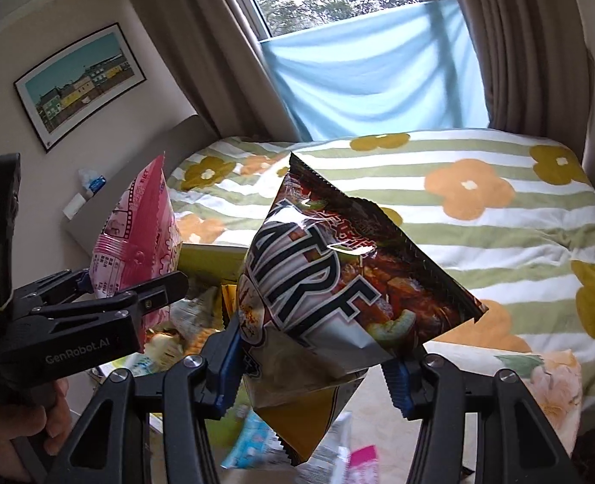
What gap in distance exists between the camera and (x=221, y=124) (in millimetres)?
1519

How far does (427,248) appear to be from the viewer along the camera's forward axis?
0.602m

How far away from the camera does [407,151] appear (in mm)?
885

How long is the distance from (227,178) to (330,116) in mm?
688

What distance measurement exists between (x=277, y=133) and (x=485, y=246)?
1.349m

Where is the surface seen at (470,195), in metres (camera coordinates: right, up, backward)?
(0.500, 0.136, -0.638)

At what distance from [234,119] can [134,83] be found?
71.4cm

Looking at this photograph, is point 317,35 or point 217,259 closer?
point 217,259

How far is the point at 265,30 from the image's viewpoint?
3.695 ft

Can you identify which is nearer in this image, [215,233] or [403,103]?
[215,233]

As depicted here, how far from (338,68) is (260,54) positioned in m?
0.423

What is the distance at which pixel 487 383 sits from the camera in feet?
0.204

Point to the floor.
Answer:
(396, 413)

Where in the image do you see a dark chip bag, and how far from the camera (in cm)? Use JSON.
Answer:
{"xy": [353, 285], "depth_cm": 8.4}

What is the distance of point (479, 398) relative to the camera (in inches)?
2.28

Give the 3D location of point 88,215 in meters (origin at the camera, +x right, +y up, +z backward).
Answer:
(-1.059, 0.136, -1.017)

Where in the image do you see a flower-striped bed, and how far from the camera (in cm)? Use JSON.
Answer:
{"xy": [461, 216], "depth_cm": 61.4}

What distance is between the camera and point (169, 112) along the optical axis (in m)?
1.393

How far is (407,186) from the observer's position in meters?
0.777

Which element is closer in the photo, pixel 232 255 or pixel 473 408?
pixel 473 408
